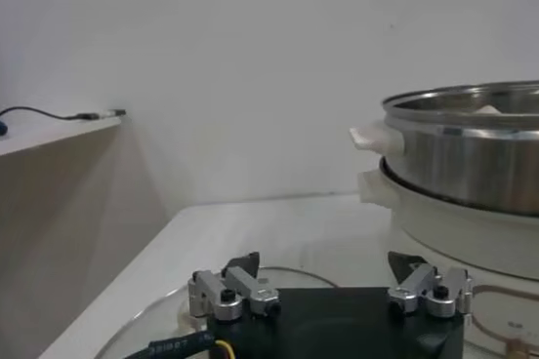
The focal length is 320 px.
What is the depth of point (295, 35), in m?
0.602
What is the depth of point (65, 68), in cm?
63.4
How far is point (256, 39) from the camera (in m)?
0.607
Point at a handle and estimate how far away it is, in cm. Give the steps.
Position in the image: (375, 138)
Edge pixels: (352, 138), (402, 138)
Span in the image = 402 - 352 = 50 px
Physical span ~ 5.0 cm
Distance = focal length * physical span / span in the image = 320 * 5.0 / 50 = 32.0 cm
